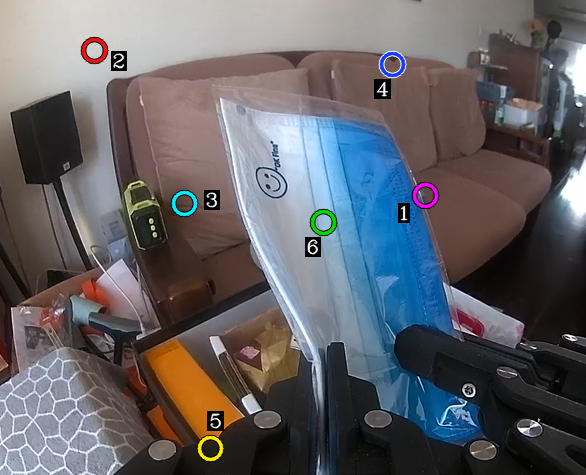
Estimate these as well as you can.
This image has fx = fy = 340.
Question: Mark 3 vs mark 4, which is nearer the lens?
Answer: Mark 3.

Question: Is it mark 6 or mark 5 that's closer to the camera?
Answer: Mark 5.

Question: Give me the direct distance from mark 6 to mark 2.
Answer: 111.6 cm.

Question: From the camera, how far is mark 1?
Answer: 110.7 cm.

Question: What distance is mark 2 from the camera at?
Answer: 82.2 cm.

